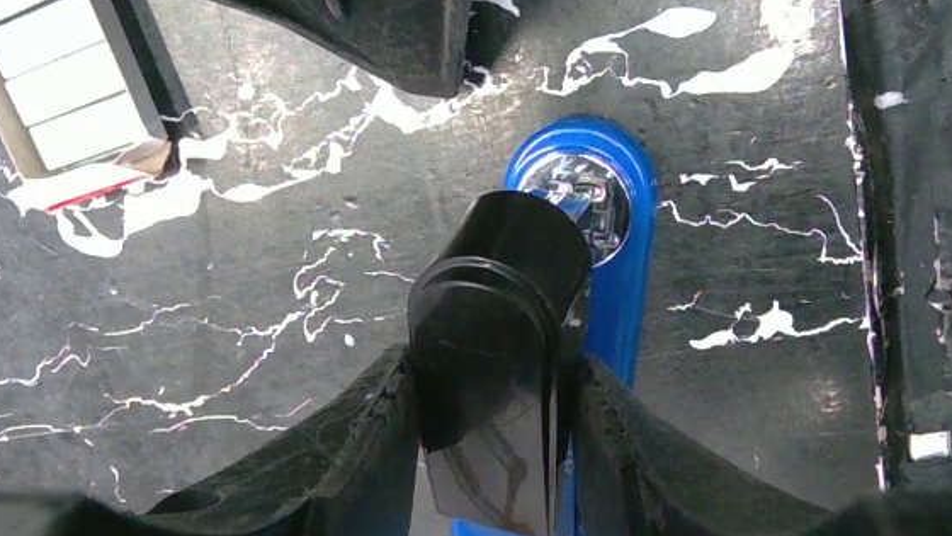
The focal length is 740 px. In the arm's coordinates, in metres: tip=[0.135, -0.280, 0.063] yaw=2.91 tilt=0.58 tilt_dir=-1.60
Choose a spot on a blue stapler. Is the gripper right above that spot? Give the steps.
Blue stapler: pixel (621, 285)
Where the gripper would land: (495, 361)
Error right in the picture ≈ 0.025 m
Error up in the picture ≈ 0.006 m
Picture right, in the arm's axes = (cos(yaw), sin(yaw)) = (cos(2.91), sin(2.91)) = (-0.973, 0.230)
Picture up, in the arm's axes = (-sin(yaw), cos(yaw)) = (-0.230, -0.973)
Move = error right · picture right + error up · picture up = 0.025 · (-0.973, 0.230) + 0.006 · (-0.230, -0.973) = (-0.026, 0.000) m
Goal = tip + move = (0.135, -0.280) + (-0.026, 0.000) = (0.109, -0.280) m
Length of the move = √((-0.026)² + 0.000²) = 0.026 m
Lined up (within 0.02 m)? 0.026 ≥ 0.02, so no
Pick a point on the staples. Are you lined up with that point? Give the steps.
Staples: pixel (39, 45)
Where the gripper would land: (495, 361)
Error right in the picture ≈ -0.125 m
Error up in the picture ≈ 0.062 m
Picture right, in the arm's axes = (cos(yaw), sin(yaw)) = (cos(2.91), sin(2.91)) = (-0.973, 0.230)
Picture up, in the arm's axes = (-sin(yaw), cos(yaw)) = (-0.230, -0.973)
Move = error right · picture right + error up · picture up = -0.125 · (-0.973, 0.230) + 0.062 · (-0.230, -0.973) = (0.107, -0.089) m
Goal = tip + move = (0.135, -0.280) + (0.107, -0.089) = (0.242, -0.369) m
Length of the move = √(0.107² + (-0.089)²) = 0.139 m
Lined up (within 0.02 m)? 0.139 ≥ 0.02, so no
